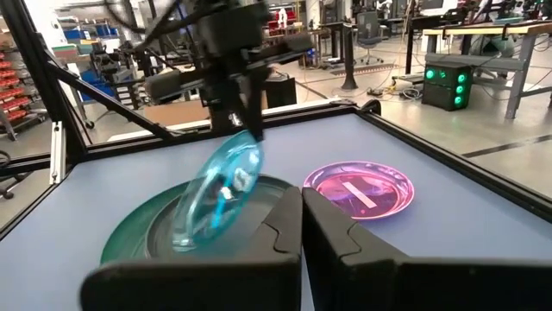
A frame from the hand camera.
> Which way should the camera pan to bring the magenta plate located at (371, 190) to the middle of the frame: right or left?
right
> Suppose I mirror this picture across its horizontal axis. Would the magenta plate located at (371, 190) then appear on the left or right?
right
